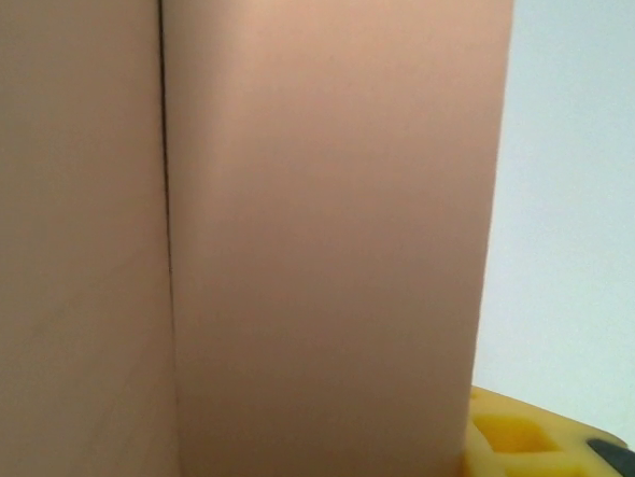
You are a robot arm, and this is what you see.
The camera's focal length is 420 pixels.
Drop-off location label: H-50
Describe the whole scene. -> Plain tan, cardboard-like surfaces fill most of the view, with a thin dark gap running between two of them. A pale, blank background shows on the right. Part of a yellow object with a dark tip pokes in at the lower right.
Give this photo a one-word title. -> Closeup
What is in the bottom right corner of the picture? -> It is a yellow piece with recessed openings and a dark tip, likely part of the gripper.
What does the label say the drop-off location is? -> Location H-50
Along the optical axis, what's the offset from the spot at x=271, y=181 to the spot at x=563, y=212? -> 195 mm
